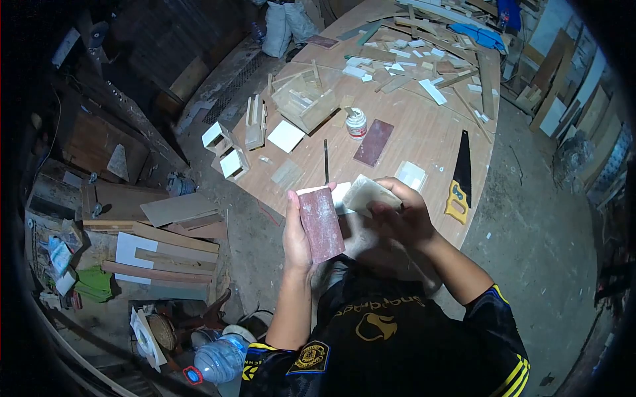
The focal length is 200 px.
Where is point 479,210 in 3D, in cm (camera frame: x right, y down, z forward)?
(121.8, 4.3, 132.5)

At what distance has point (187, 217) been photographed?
147.2 centimetres

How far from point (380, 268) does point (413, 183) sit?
0.327m

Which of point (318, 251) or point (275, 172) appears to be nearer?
point (318, 251)

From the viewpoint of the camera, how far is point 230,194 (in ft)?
5.886

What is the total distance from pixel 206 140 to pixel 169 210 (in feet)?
3.707

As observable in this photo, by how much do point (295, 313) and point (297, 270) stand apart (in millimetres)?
91

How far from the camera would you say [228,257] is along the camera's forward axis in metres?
1.650

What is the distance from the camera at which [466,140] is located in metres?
0.714

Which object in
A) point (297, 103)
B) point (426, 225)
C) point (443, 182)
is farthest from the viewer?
point (297, 103)

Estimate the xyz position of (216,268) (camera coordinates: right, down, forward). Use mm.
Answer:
(-1044, 592, 1627)

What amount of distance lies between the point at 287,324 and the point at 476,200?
0.784 meters

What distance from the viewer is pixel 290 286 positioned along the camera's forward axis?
11.52 inches

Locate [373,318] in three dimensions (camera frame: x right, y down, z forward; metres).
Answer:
(0.078, 0.197, 0.309)

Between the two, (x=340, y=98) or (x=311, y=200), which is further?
(x=340, y=98)

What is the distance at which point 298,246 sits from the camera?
27.2 cm

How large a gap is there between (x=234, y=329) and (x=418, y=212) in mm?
1301

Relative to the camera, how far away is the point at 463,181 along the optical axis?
68.6 centimetres

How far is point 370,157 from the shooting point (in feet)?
2.538

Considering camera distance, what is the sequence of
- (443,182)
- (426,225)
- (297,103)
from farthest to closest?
(297,103) → (443,182) → (426,225)

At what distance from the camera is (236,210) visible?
1.727 metres

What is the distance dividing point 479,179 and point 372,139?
1.604 feet

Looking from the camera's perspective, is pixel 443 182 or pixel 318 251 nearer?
pixel 318 251
